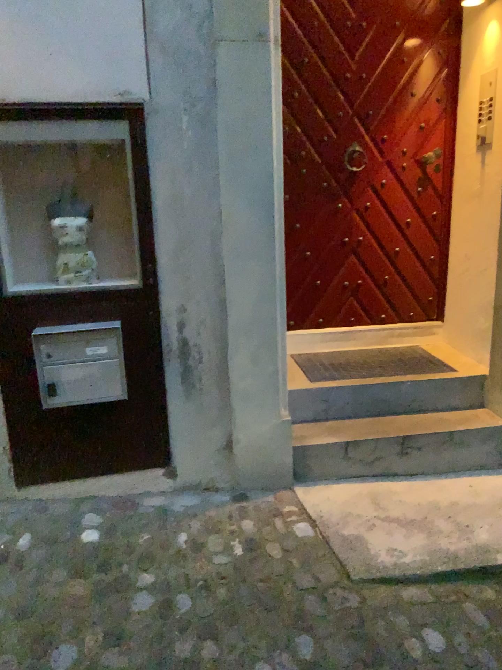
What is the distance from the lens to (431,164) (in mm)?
3262

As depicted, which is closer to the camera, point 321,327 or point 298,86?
point 298,86

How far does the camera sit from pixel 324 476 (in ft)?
8.46

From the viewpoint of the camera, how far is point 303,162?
3.16 m

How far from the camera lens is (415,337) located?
133 inches

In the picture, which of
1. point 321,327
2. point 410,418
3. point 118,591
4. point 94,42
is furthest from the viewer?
point 321,327

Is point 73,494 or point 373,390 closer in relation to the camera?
point 73,494

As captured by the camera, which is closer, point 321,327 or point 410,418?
point 410,418

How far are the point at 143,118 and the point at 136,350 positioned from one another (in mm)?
910

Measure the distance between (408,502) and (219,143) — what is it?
1.70 m

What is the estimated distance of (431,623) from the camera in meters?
1.80

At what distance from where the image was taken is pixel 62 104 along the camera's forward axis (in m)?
2.02

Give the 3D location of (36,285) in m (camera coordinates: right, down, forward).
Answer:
(-0.87, -0.17, 2.27)

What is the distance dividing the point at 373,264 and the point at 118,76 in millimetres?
1887

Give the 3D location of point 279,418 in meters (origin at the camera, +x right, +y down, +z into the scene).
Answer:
(0.13, 0.41, 2.48)

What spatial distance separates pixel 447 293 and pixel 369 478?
1.29m

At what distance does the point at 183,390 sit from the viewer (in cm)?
237

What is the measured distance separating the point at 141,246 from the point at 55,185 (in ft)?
1.50

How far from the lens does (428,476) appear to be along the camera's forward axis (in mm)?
2631

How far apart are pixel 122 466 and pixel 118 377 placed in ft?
1.39

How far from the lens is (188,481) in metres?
2.47

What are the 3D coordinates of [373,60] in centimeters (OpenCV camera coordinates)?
(69, -149, 309)

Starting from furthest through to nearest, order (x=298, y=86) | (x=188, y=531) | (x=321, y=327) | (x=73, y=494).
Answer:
1. (x=321, y=327)
2. (x=298, y=86)
3. (x=73, y=494)
4. (x=188, y=531)
